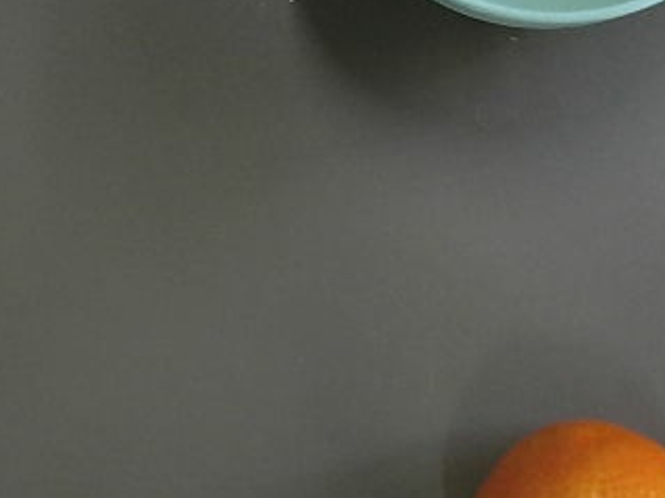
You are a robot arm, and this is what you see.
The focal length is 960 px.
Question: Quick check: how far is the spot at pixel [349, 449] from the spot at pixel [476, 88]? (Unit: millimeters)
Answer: 121mm

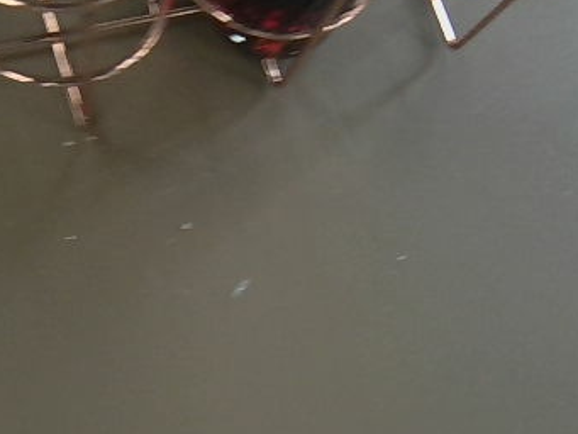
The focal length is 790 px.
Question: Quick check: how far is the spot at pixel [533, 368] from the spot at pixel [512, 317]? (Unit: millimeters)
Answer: 24mm

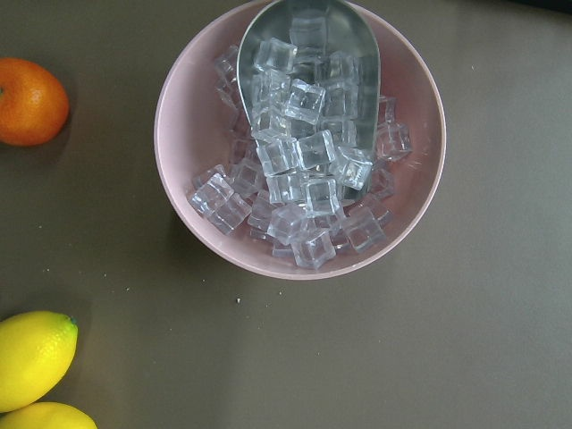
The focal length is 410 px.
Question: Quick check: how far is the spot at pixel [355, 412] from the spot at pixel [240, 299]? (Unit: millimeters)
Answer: 140mm

